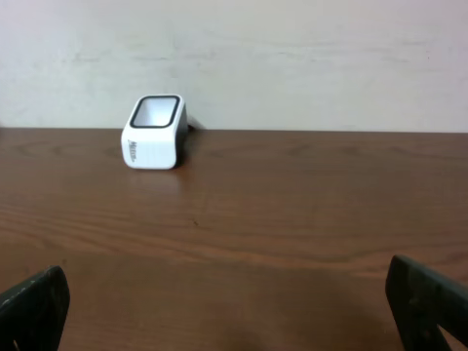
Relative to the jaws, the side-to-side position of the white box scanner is 4 inches to the left.
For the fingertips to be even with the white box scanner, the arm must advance 16 inches.
